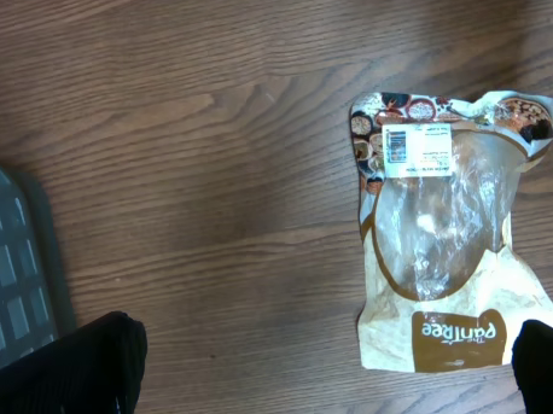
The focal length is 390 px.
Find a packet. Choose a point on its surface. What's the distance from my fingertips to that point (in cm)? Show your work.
Where the fingertips would meet: at (319, 336), depth ≈ 9.5 cm
Packet: at (446, 150), depth ≈ 27.8 cm
Forward = object depth − fingertip depth = 27.8 − 9.5 = 18.3 cm
Right of the fingertips ≈ 8.8 cm
Down from the fingertips ≈ -6.7 cm
Distance = √(forward² + right² + down²) = √(18.3² + 8.8² + (-6.7)²) = 21.4 cm
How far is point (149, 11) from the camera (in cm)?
31.3
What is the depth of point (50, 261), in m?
0.312
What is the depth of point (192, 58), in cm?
31.6
